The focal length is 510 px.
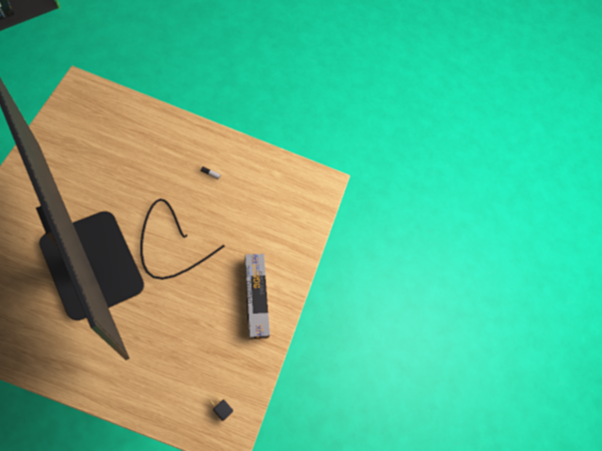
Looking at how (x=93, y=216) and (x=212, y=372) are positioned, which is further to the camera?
(x=93, y=216)

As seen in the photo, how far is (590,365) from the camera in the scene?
2.101 m

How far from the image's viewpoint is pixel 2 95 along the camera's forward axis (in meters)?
0.784

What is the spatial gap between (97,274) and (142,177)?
263 mm

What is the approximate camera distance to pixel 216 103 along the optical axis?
228.8 cm

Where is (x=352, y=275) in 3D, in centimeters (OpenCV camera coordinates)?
(20.9, 20.6, 208.0)

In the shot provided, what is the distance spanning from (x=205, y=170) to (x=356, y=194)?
1088 mm

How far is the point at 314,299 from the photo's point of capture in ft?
6.611

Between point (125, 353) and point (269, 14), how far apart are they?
208.1cm

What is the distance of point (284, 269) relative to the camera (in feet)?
3.948

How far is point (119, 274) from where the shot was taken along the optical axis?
1.124 m

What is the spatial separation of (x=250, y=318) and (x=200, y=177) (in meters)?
0.381

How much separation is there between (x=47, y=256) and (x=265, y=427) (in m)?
1.042

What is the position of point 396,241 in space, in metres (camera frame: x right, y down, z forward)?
(0.407, 0.066, 2.174)

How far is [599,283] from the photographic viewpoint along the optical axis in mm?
2260

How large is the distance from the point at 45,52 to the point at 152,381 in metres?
1.808

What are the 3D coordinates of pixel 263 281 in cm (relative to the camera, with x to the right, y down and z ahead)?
(-8.4, 12.6, 114.5)

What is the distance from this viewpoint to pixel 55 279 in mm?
1097

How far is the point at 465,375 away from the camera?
199.8 centimetres
